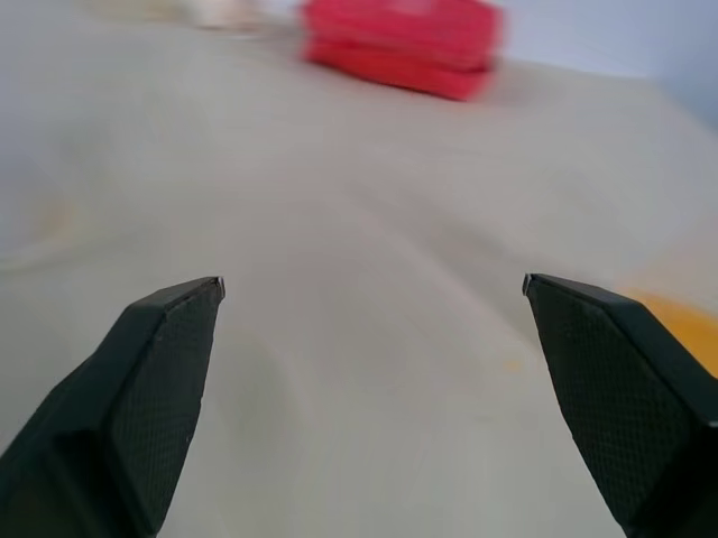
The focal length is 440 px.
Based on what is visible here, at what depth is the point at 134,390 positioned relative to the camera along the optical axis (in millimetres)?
62

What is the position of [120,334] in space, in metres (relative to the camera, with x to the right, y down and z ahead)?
(-0.037, 0.010, 0.069)

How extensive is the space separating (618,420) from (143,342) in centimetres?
7.5

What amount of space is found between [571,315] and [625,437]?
0.024m

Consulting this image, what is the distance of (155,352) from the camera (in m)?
0.068

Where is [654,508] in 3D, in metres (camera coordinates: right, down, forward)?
(0.043, 0.034, 0.063)

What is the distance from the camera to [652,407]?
62mm

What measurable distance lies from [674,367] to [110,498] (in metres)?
0.082

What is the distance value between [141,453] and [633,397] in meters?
0.074

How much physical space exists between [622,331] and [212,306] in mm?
78

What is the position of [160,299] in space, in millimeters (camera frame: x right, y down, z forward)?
(-35, 5, 79)

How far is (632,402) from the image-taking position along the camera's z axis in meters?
0.066

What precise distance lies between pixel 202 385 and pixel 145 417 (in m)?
0.025

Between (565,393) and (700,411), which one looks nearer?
(700,411)

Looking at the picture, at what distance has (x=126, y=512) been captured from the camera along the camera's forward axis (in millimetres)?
62

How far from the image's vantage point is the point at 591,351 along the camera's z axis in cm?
7.7

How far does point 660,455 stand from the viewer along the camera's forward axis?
2.40 inches

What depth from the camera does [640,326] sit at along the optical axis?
70mm

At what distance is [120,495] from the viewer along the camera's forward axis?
60 millimetres
